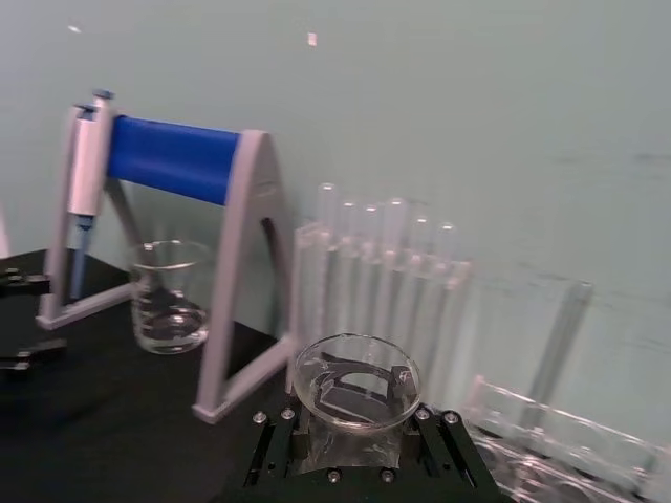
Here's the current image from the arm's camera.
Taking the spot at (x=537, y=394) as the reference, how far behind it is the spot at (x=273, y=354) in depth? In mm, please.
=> 104 mm.
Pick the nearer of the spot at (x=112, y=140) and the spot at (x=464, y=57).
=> The spot at (x=464, y=57).
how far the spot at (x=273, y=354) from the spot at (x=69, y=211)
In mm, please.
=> 296 mm.
